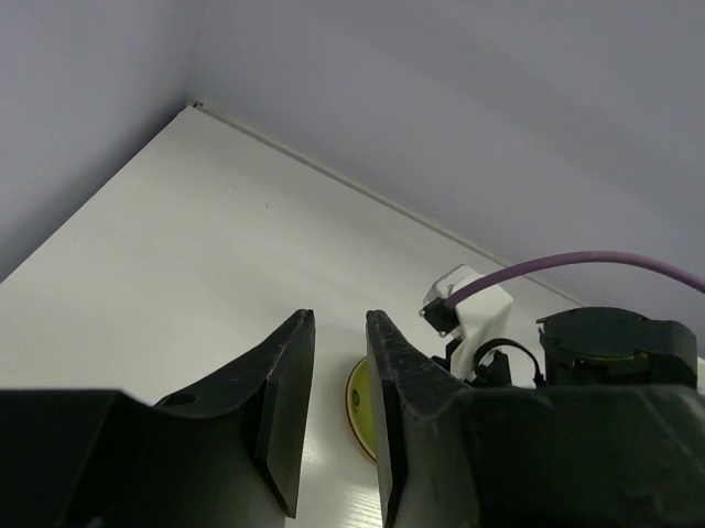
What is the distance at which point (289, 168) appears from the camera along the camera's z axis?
2.295 ft

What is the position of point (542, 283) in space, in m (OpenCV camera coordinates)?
(0.371, 0.026, 0.852)

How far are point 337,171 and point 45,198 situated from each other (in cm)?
43.7

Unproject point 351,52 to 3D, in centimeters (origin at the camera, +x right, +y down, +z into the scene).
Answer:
(-0.5, -31.8, 62.5)

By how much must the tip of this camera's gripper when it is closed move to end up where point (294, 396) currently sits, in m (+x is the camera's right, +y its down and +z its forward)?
(-0.010, 0.016, -0.039)

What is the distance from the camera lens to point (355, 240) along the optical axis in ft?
2.169

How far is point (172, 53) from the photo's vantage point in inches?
22.80

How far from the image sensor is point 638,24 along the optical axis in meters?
0.550

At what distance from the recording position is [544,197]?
0.736 m

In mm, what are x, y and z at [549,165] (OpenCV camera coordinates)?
(315, -170, 697)

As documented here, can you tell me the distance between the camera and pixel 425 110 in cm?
66.7

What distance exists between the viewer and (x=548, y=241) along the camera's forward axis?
0.797 metres

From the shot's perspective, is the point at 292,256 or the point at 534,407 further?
the point at 292,256

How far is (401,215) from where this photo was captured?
2.490ft

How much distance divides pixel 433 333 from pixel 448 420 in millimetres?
585

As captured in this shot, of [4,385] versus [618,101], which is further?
[618,101]

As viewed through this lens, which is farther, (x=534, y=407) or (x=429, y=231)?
(x=429, y=231)

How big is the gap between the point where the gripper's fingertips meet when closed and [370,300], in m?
0.448

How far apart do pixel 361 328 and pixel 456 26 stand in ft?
1.404

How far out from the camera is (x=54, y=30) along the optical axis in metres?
0.355

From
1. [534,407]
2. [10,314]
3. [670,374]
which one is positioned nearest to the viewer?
[534,407]

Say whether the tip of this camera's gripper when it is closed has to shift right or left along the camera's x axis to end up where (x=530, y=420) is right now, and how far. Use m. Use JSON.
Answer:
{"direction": "right", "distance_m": 0.019}

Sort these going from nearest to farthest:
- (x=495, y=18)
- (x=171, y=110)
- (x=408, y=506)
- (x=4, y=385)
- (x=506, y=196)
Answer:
(x=408, y=506) → (x=4, y=385) → (x=495, y=18) → (x=171, y=110) → (x=506, y=196)

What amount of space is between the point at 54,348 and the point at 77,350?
18mm

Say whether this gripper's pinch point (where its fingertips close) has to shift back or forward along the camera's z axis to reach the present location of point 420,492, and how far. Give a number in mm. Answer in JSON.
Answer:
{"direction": "back", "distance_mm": 92}

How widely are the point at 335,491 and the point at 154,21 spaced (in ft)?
1.822

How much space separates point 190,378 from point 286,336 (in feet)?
1.148
